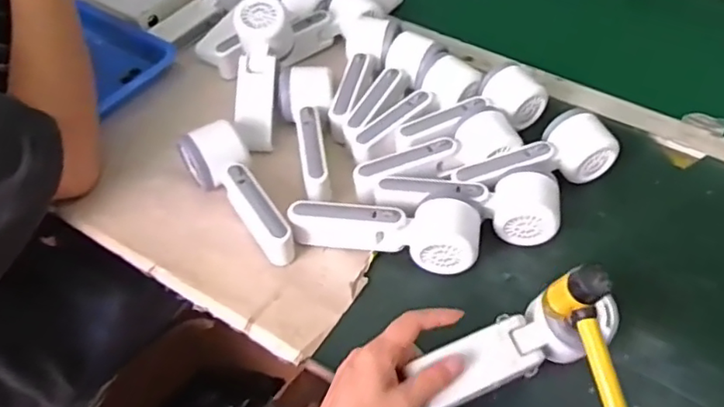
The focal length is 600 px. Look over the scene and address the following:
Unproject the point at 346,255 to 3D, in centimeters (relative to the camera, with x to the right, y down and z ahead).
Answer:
(-1.4, 4.8, 54.7)

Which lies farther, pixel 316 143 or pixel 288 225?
pixel 316 143

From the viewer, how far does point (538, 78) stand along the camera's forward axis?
0.699 metres

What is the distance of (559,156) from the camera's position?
0.578 metres

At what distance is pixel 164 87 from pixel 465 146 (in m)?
0.356

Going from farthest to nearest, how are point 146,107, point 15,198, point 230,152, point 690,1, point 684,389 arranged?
point 690,1 > point 146,107 > point 230,152 > point 15,198 > point 684,389

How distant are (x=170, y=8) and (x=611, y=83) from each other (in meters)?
0.649

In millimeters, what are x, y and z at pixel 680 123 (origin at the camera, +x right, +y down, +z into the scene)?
(349, -87, 643)

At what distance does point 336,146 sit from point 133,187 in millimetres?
210

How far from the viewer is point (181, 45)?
73.6cm

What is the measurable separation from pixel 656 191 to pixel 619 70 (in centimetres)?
39.4

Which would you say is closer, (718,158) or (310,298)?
(310,298)

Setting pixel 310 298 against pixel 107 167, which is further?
pixel 107 167

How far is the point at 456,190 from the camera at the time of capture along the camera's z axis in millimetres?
542

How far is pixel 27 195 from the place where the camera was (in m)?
0.531

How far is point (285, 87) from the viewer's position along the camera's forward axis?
64.0cm

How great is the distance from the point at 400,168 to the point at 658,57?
0.556 meters

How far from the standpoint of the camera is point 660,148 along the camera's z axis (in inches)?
24.65

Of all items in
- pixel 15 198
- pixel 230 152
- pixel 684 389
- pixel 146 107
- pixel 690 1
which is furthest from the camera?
pixel 690 1

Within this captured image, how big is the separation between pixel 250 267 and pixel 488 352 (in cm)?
23.4

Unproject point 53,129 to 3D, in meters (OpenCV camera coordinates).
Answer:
(-0.272, -0.064, 0.547)

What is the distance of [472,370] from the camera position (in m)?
0.428

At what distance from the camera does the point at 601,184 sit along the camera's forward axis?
1.951 feet
